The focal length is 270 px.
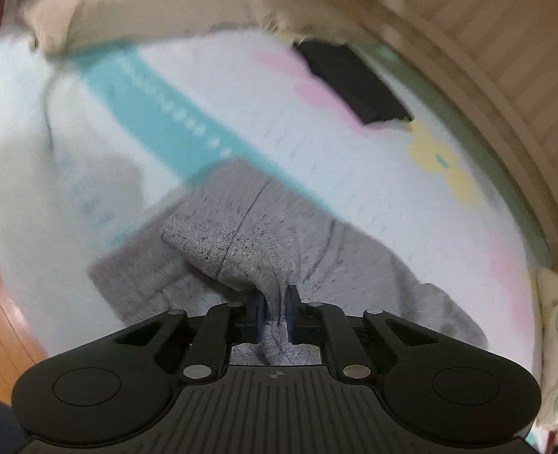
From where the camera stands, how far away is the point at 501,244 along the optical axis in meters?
0.56

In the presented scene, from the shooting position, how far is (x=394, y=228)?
0.35 meters

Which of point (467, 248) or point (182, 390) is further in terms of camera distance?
point (467, 248)

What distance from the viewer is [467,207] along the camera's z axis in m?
0.54

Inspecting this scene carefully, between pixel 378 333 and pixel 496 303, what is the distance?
54.5 centimetres

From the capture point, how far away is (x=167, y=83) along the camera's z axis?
1.030ft

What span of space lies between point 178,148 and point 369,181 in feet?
0.89

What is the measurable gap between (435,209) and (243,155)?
36.6 cm

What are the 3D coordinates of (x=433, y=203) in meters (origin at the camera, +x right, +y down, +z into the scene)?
(0.290, -0.046, 0.451)

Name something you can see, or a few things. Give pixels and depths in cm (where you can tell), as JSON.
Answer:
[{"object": "pants", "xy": [239, 227]}, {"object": "folded black garment", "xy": [356, 85], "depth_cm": 50.0}, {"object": "beige pillow", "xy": [116, 13]}]

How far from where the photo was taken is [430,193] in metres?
0.47

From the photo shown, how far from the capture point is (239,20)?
0.50m

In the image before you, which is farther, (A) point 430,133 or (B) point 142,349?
(A) point 430,133

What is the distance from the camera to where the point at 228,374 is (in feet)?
0.20

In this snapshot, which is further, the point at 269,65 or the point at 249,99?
the point at 269,65

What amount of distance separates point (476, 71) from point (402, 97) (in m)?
0.55

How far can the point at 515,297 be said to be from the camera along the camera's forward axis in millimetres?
475

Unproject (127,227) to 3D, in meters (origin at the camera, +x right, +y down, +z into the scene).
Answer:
(-0.128, -0.001, 0.204)
